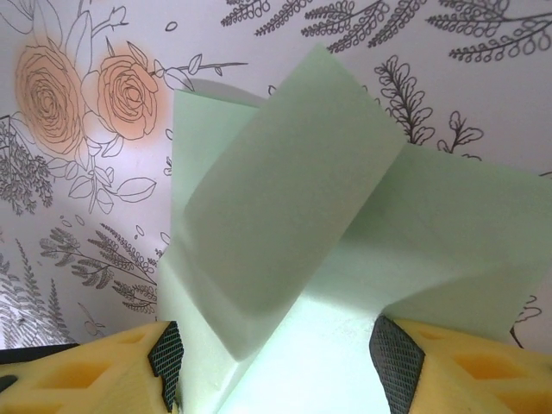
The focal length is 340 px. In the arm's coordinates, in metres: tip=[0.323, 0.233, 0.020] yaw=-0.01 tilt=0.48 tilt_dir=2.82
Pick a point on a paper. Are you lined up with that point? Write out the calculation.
Paper: pixel (448, 224)
Going straight down, the gripper lands at: (297, 314)
Gap right in the picture ≈ 0.038 m
Gap up in the picture ≈ 0.034 m
Picture right, in the arm's axes = (cos(yaw), sin(yaw)) = (cos(-0.01), sin(-0.01)) = (1.000, -0.010)
Picture up, in the arm's axes = (-sin(yaw), cos(yaw)) = (0.010, 1.000)
Move = gap right × picture right + gap up × picture up = 0.038 × (1.000, -0.010) + 0.034 × (0.010, 1.000) = (0.038, 0.034) m
New position = tip + move = (0.323, 0.233) + (0.038, 0.034) = (0.361, 0.267) m
Distance to move = √(0.038² + 0.034²) = 0.051 m
Lined up (within 0.02 m)? 0.051 ≥ 0.02, so no
